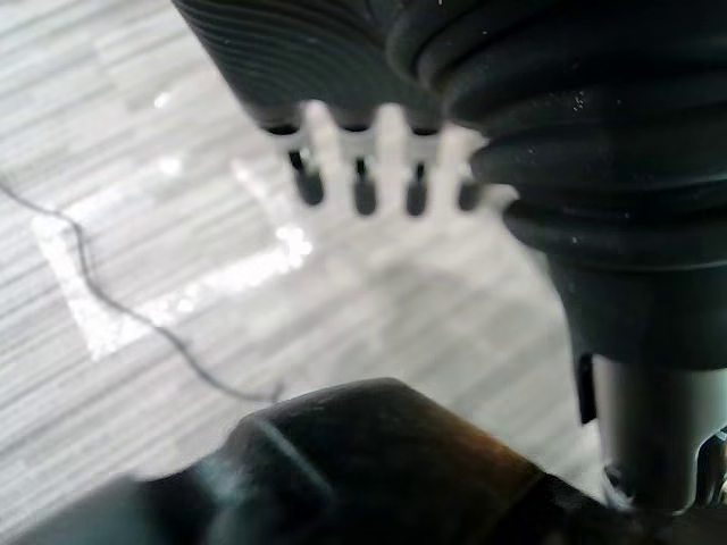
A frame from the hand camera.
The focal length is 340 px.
Quick check: how far is the surface at (9, 287) from the surface at (132, 201), in metres?

Around 0.227 metres.

Depth estimate for the grey striped carpet floor @ (147, 228), please. (Unit: metres)
Write "null" for anything that's not in the picture.

The depth is 0.582 metres.

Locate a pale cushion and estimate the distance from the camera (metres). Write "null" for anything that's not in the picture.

null

